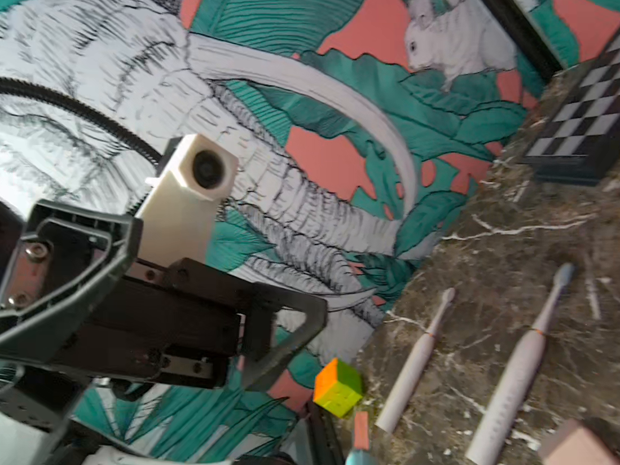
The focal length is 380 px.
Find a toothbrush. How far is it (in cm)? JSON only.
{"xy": [524, 362], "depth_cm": 36.9}
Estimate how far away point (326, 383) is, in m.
0.607
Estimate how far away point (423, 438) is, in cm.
44.6
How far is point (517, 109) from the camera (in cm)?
74.4
